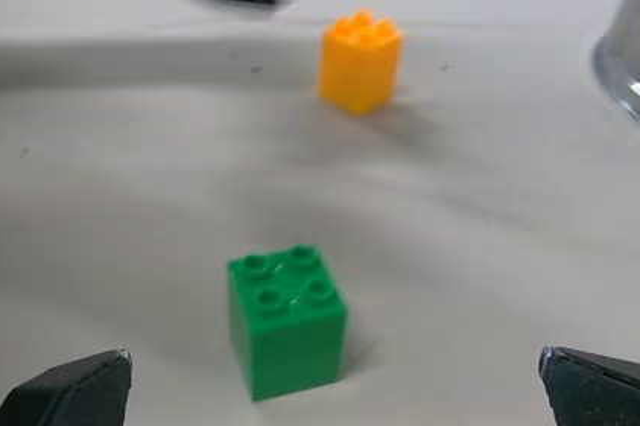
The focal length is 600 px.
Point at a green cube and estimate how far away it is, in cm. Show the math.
Position in the image: (289, 312)
Opposite edges: (271, 253), (304, 389)
Size in the image = √((304 − 271)² + (389 − 253)²) = 140 px
Physical size ≈ 4.5 cm
Distance from the camera = focal length × physical size / size in the image = 600 × 4.5 / 140 = 19.3 cm
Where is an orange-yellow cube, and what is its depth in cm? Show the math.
Position in the image: (359, 52)
Opposite edges: (356, 113), (364, 12)
Size in the image = √((364 − 356)² + (113 − 12)²) = 101 px
Physical size ≈ 4.9 cm
Distance from the camera = focal length × physical size / size in the image = 600 × 4.9 / 101 = 29.1 cm
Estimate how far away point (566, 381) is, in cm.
9.3
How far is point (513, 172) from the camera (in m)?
0.28
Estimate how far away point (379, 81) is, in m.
0.30
